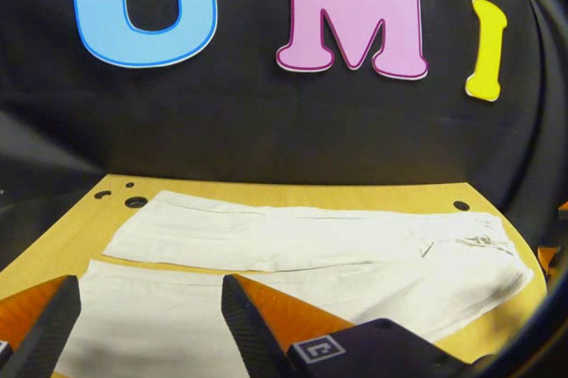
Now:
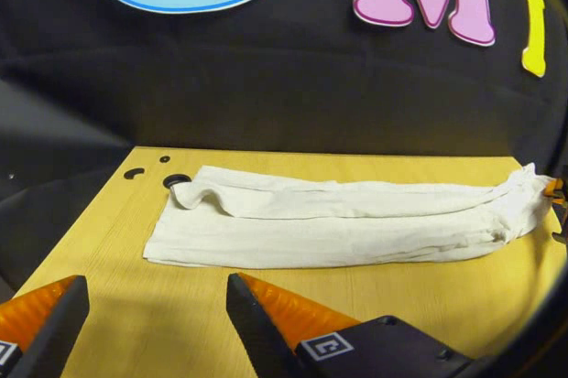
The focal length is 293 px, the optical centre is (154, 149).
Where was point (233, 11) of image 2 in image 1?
[177, 66]
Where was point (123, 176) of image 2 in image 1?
[93, 196]
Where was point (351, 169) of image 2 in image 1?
[289, 196]
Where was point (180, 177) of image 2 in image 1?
[140, 199]
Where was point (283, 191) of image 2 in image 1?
[221, 212]
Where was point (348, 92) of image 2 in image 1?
[281, 130]
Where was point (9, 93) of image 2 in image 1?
[6, 122]
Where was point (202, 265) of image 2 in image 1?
[140, 263]
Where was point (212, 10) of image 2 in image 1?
[161, 65]
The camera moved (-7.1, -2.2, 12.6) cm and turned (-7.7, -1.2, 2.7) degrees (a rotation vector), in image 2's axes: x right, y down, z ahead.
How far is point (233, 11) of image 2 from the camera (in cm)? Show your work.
In image 1: (177, 66)
Lens distortion: too large to triangulate
Estimated depth ≈ 39.1 cm
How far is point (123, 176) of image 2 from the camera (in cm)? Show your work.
In image 1: (93, 196)
Lens distortion: too large to triangulate
Estimated depth ≈ 59.9 cm
